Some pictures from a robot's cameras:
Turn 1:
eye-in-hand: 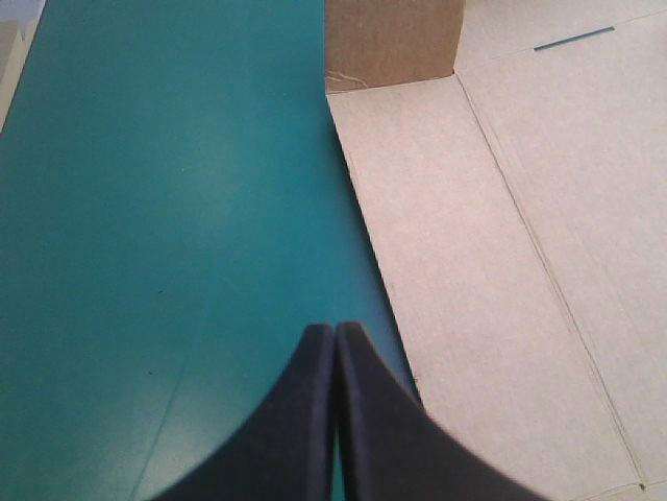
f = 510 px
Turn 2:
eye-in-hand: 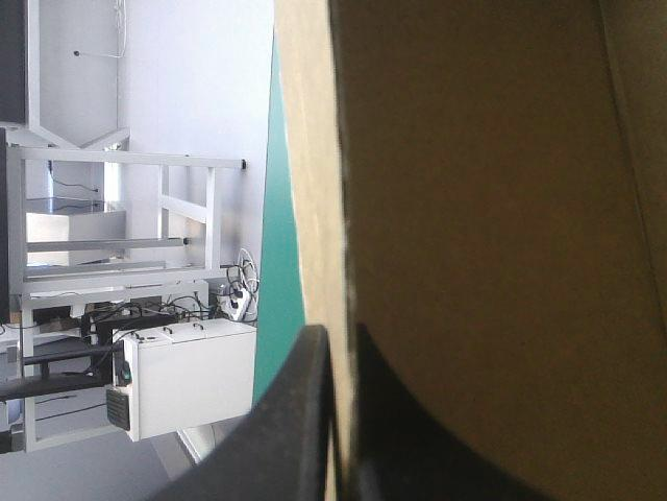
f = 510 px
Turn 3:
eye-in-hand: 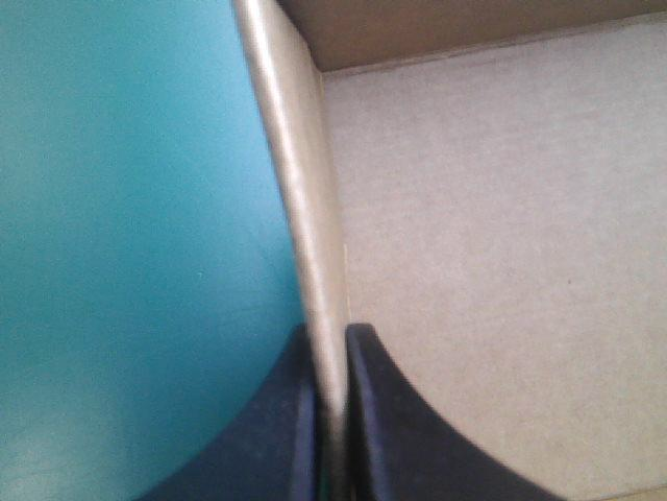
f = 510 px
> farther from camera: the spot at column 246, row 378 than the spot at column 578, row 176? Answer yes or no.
Yes
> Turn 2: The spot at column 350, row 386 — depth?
89 mm
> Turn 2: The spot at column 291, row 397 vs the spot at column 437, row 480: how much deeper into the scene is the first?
23 mm
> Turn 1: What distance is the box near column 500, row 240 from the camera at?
293 mm
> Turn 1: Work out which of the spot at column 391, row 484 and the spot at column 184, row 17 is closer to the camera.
The spot at column 391, row 484
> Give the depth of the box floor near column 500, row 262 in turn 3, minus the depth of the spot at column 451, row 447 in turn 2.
110 mm
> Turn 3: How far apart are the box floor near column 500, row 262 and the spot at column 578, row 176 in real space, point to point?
40 mm
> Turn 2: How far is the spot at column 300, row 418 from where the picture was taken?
78 mm
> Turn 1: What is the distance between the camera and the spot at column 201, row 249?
310 mm
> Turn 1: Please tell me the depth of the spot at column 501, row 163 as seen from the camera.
311 mm
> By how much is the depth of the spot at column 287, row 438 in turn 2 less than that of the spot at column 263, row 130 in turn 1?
264 mm
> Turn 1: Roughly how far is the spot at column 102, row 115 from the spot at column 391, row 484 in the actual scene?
349 mm
